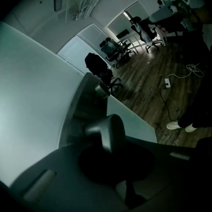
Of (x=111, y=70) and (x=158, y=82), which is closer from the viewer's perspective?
(x=158, y=82)

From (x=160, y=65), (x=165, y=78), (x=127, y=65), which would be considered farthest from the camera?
(x=127, y=65)

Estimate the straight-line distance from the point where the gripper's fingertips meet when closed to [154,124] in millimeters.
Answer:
955

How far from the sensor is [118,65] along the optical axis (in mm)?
2449

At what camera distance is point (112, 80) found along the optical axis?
2196 mm

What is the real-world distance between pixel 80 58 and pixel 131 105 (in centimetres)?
282.5

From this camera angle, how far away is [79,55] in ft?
7.159

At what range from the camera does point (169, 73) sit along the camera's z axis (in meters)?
0.745

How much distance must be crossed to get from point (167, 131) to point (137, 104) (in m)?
0.692

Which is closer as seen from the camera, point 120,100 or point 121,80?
point 120,100

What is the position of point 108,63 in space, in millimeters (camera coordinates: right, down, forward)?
(64, -2189, 2818)

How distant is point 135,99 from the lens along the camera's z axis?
1.185 m

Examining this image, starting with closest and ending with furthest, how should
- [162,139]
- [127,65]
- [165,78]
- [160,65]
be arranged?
[162,139], [165,78], [160,65], [127,65]

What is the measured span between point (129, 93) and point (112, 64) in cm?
225.3

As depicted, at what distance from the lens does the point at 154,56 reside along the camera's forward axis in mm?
1169

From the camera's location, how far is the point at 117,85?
1.734 metres

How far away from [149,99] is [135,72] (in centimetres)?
96.0

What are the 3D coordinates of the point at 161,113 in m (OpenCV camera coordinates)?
(0.819, 0.116, 0.711)

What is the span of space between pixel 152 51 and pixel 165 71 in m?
1.187

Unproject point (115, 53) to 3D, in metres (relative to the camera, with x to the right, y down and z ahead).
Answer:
(0.329, -2.251, 2.154)

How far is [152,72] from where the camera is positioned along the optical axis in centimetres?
106.2

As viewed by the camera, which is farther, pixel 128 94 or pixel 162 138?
pixel 128 94

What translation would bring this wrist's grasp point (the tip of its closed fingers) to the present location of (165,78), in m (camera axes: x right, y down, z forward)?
(1.039, -0.545, 0.657)

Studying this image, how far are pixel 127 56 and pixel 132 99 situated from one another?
2274 millimetres

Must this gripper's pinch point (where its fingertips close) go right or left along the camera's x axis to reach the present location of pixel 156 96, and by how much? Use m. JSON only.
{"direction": "right", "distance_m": 0.843}

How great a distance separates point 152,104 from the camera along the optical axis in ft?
2.878

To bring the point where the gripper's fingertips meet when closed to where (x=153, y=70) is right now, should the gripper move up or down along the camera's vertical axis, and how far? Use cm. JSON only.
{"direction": "up", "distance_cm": 85.8}
